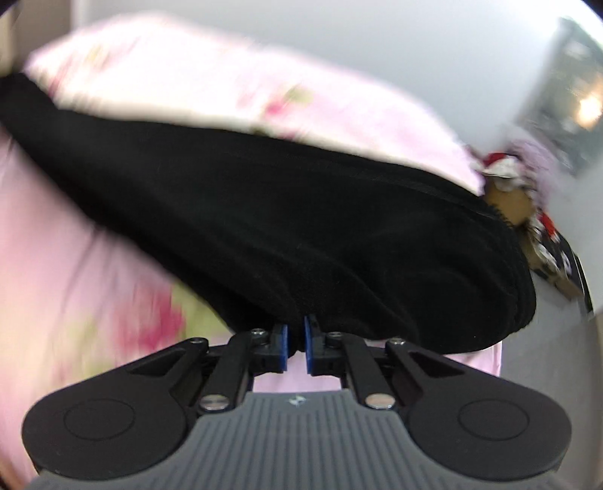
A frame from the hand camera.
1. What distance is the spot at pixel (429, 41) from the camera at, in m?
1.140 m
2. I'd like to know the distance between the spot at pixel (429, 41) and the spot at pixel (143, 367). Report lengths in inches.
72.0 in
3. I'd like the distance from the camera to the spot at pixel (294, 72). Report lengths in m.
0.537 m
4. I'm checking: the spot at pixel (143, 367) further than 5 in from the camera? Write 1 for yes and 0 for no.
0
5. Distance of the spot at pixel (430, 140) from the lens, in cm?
48.1 cm
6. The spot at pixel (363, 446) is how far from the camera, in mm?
42 mm
